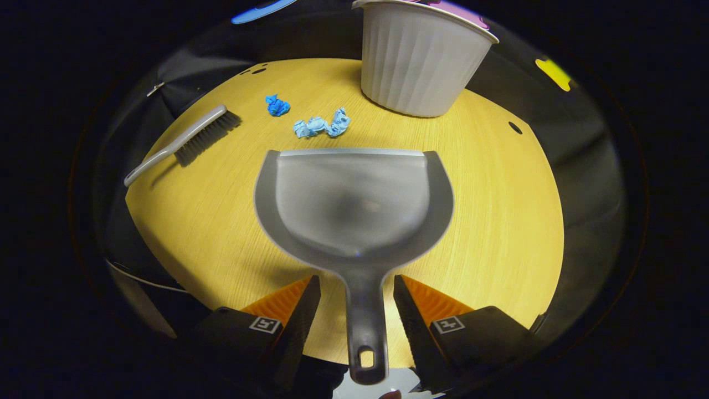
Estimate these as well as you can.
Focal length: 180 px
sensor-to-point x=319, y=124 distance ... 8.6 in
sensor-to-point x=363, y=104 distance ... 10.1 in
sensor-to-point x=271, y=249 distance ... 6.6 in
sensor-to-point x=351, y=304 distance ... 4.5 in
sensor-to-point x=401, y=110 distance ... 9.2 in
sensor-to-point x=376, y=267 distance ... 5.4 in
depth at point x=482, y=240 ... 6.8 in
